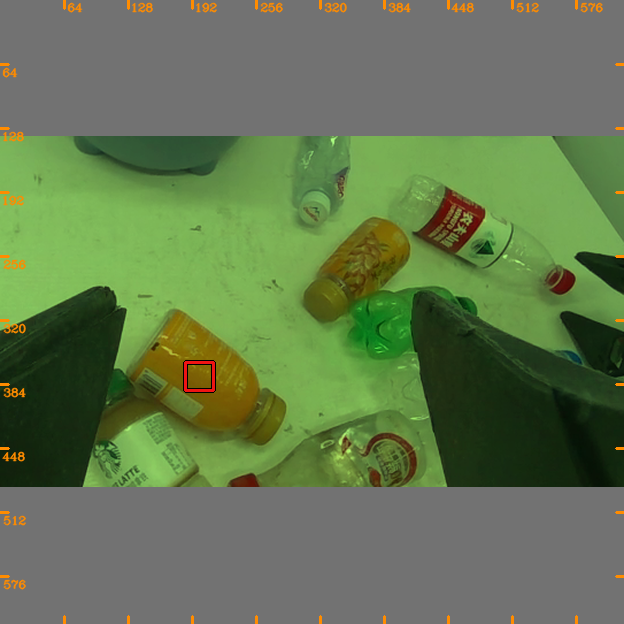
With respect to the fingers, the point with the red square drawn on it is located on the left.
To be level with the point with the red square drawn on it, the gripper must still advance 68 mm.
